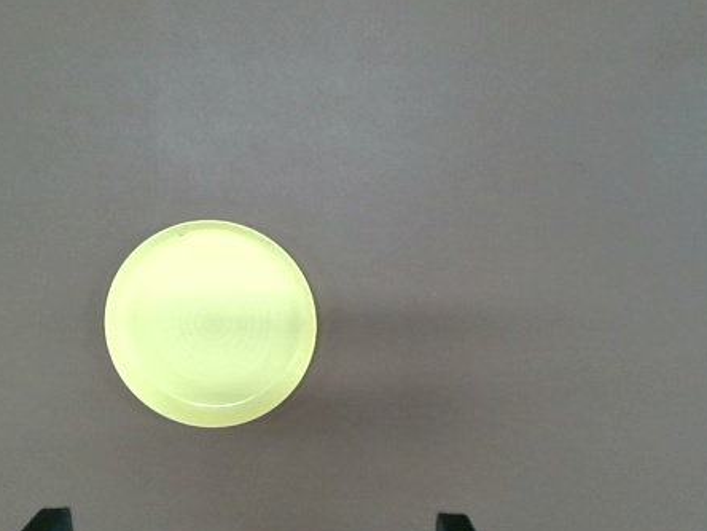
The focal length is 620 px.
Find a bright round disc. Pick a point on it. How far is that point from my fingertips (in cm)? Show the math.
Where the fingertips would meet: at (259, 525), depth ~ 16.4 cm
Bright round disc: at (209, 306), depth ~ 55.3 cm
Forward = object depth - fingertip depth = 55.3 - 16.4 = 38.9 cm
Right of the fingertips ~ -7.0 cm
Down from the fingertips ~ -5.4 cm
Total distance = sqrt(forward**2 + right**2 + down**2) = sqrt(38.9**2 + (-7.0)**2 + (-5.4)**2) = 39.9 cm
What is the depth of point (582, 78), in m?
0.529
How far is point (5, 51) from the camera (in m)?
0.521
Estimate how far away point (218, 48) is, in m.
0.523
